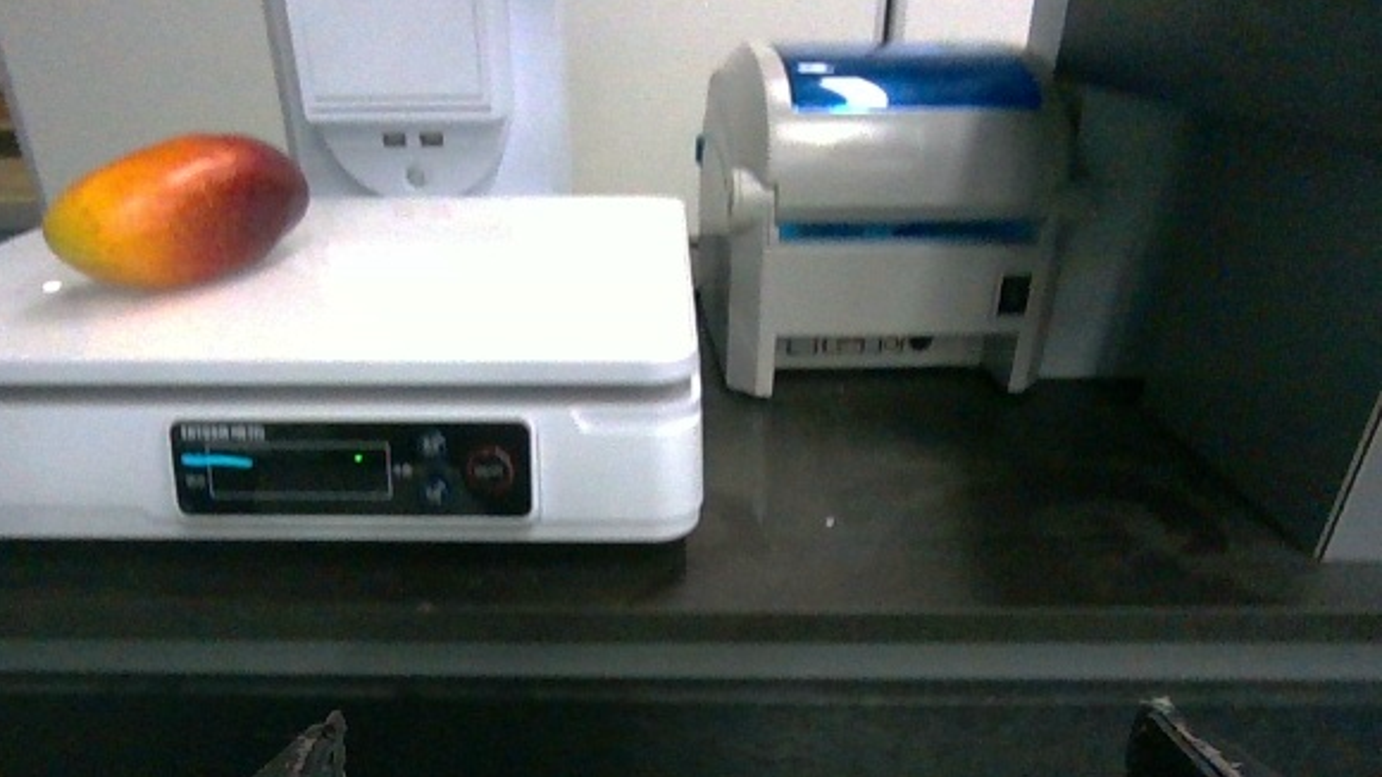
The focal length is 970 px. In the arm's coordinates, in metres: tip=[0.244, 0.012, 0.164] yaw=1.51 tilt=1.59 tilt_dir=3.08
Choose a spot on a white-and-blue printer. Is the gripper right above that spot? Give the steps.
White-and-blue printer: pixel (885, 208)
Going straight down, the gripper lands: below the picture
Gap right in the picture: about 0.109 m
Gap up in the picture: about 0.419 m
Picture right, in the arm's axes = (cos(yaw), sin(yaw)) = (cos(1.51), sin(1.51)) = (0.061, 0.998)
Picture up, in the arm's axes = (-sin(yaw), cos(yaw)) = (-0.998, 0.061)
Move = gap right * picture right + gap up * picture up = 0.109 * (0.061, 0.998) + 0.419 * (-0.998, 0.061) = (-0.412, 0.134) m
New position = tip + move = (0.244, 0.012) + (-0.412, 0.134) = (-0.168, 0.146) m
Length of the move = sqrt((-0.412)^2 + 0.134^2) = 0.433 m
Lined up (within 0.02 m)? 0.433 >= 0.02, so no
